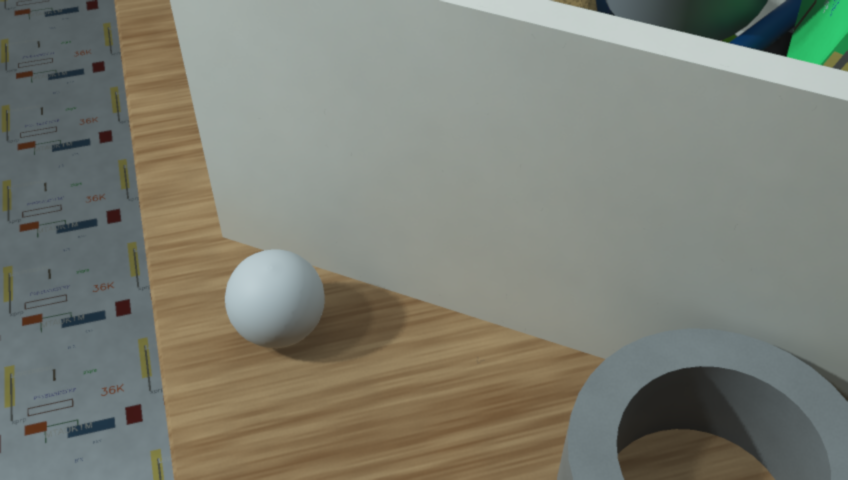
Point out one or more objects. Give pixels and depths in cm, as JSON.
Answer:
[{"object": "ball", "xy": [274, 298], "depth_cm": 42.9}]

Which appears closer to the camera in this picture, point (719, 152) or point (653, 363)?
point (719, 152)

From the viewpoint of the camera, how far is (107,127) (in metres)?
1.672

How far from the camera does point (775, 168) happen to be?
1.128ft

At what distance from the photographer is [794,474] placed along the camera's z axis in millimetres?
403

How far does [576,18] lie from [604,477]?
160 millimetres

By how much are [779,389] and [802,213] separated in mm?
75

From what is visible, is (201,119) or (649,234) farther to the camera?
(201,119)

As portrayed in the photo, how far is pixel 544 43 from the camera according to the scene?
34.2 centimetres

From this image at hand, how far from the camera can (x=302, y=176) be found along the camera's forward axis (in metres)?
0.443

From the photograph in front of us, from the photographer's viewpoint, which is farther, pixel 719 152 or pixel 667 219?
pixel 667 219

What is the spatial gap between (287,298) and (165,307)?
0.247 ft

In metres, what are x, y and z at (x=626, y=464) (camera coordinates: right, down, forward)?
(0.083, 0.092, 0.424)

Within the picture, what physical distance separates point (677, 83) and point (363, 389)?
0.634 feet

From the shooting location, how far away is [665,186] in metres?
0.368

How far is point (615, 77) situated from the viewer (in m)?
0.341

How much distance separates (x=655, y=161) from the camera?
0.361 metres

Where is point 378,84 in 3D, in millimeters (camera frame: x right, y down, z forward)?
(-17, -58, 385)
